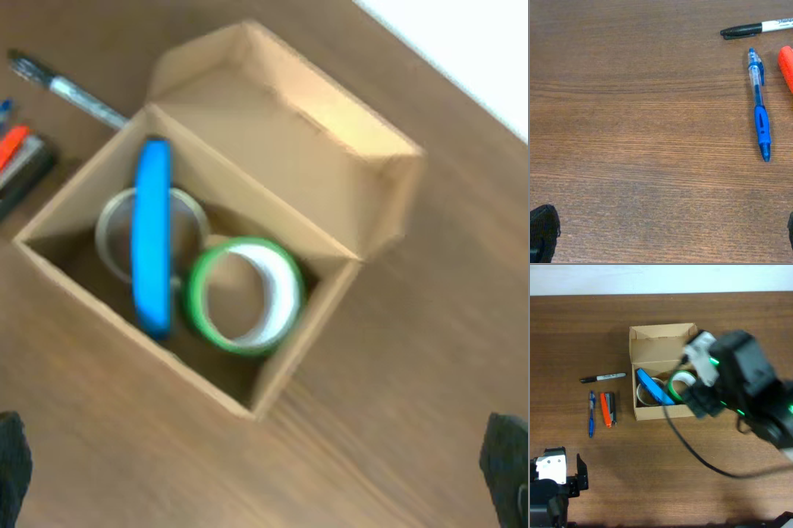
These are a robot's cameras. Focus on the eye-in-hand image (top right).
the marker at (x=778, y=26) offset from the gripper tips along pointing direction: 24.9 cm
the marker at (x=778, y=26) lateral position vs fingertips: 12.6 cm to the right
Up or down in image to aim the fingers at the marker at (x=778, y=26): up
